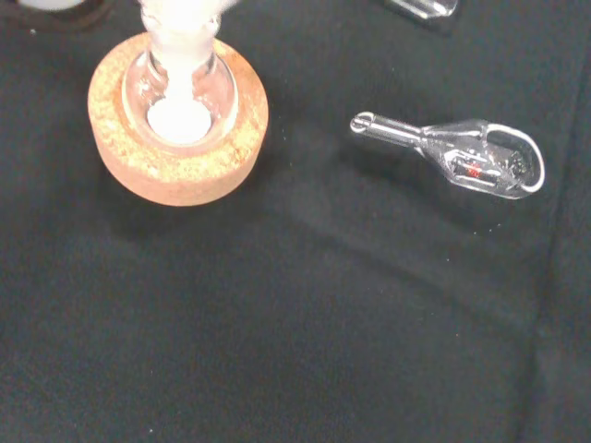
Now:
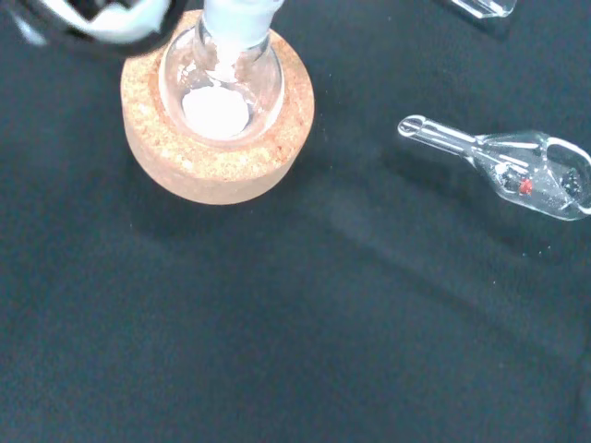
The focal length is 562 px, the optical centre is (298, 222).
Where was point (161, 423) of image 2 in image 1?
[143, 405]
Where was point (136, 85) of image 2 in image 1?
[101, 103]
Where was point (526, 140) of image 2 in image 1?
[469, 128]
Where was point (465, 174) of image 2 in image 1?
[416, 164]
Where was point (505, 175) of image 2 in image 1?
[454, 162]
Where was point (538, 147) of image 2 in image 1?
[480, 133]
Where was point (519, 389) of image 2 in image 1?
[475, 356]
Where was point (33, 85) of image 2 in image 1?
[10, 109]
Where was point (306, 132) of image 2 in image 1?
[261, 134]
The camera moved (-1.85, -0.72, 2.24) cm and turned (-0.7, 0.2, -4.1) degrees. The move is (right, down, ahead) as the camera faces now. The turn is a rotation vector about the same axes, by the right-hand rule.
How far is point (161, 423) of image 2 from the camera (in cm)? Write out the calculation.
In image 1: (143, 405)
Lens distortion: small
Corrected for the turn = (143, 405) rotated by (0.7, -0.2, 4.1) degrees = (129, 386)
Parallax in y = 386 - 423 = -37 px
Pixels from centre = 386 - 222 = 164 px
Depth = (focal length * move down - pixels from centre * move ahead) / parallax = (562 * (-0.72) - 164 * 2.24) / (-37) = (-404.64 - 367.36) / (-37) = -772 / (-37) = 20.9 cm
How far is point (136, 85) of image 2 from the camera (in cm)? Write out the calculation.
In image 1: (101, 103)
Lens distortion: small
Corrected for the turn = (101, 103) rotated by (0.7, -0.2, 4.1) degrees = (108, 82)
Parallax in x = 108 - 136 = -28 px
Pixels from centre = 108 - 298 = -190 px
Depth = (focal length * move right - pixels from centre * move ahead) / parallax = (562 * (-1.85) - (-190) * 2.24) / (-28) = (-1039.7 - (-425.6)) / (-28) = -614.1 / (-28) = 21.9 cm
